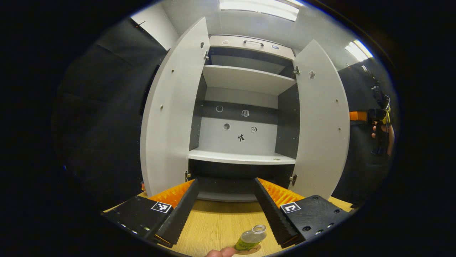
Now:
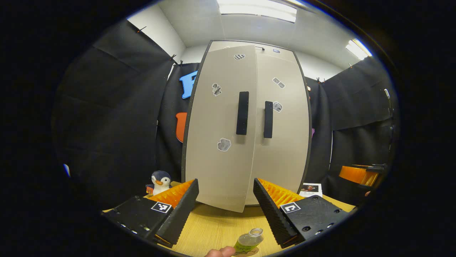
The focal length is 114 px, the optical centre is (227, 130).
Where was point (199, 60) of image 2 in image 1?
hidden
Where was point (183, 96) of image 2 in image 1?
hidden
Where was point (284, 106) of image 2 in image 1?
moved
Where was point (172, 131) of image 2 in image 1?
hidden
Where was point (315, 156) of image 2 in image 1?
hidden
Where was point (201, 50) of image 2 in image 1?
hidden
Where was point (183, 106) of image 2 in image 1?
hidden
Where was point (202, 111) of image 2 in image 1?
moved
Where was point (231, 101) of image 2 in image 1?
moved
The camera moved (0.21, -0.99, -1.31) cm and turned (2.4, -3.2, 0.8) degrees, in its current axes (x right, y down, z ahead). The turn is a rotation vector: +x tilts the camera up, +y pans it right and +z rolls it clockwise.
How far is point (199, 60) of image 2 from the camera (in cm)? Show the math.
Same point in image 1: hidden, so can't triangulate
Depth ≈ 165.4 cm
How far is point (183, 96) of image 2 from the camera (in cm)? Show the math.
Same point in image 1: hidden, so can't triangulate
Depth ≈ 108.0 cm
